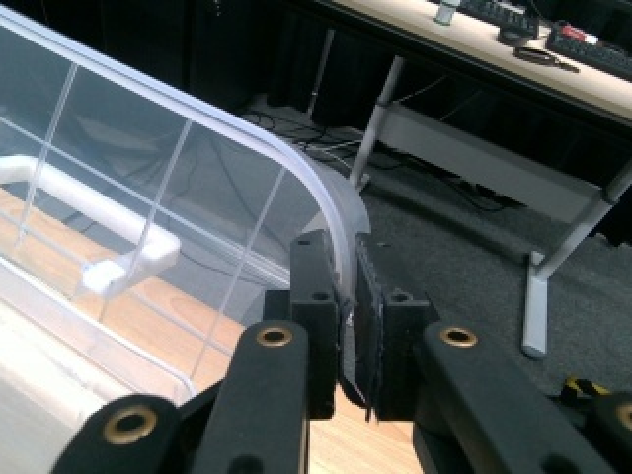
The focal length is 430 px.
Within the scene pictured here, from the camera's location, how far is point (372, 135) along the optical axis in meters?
1.509

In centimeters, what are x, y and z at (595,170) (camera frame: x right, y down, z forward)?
(98.9, -23.5, 153.7)

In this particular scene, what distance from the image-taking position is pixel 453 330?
73 mm

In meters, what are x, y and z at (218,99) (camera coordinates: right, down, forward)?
(-0.377, -0.528, 1.641)

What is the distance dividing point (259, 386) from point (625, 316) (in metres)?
1.869

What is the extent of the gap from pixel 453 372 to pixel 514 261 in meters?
1.718

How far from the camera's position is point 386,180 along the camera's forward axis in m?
1.816

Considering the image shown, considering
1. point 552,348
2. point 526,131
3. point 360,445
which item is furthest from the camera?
point 526,131

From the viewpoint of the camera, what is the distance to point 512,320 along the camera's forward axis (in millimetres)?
1395

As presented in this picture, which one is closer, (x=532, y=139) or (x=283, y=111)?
(x=532, y=139)

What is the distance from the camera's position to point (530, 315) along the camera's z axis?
138.6 centimetres

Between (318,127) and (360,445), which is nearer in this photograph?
(360,445)

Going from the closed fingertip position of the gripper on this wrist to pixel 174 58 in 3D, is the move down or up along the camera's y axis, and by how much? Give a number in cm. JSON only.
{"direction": "up", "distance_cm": 56.4}

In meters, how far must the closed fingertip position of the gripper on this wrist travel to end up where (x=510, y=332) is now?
1.418

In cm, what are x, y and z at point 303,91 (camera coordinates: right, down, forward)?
(-6.1, -66.8, 197.2)

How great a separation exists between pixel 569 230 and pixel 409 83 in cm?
74.5

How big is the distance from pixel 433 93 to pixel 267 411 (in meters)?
1.736

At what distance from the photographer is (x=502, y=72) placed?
0.795 m

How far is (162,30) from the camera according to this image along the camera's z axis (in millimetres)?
1274

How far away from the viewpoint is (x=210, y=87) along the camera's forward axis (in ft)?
5.020

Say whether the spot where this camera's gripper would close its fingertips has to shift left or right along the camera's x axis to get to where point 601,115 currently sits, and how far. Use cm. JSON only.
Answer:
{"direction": "right", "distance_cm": 49.5}

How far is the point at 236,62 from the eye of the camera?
64.41 inches

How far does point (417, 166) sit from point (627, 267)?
935mm

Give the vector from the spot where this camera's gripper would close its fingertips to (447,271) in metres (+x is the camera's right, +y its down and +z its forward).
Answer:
(0.447, 0.113, 1.386)

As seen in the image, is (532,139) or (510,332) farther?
(532,139)

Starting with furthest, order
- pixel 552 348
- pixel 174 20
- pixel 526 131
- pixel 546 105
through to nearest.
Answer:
pixel 526 131, pixel 552 348, pixel 174 20, pixel 546 105

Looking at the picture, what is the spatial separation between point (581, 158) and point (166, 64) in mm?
1523
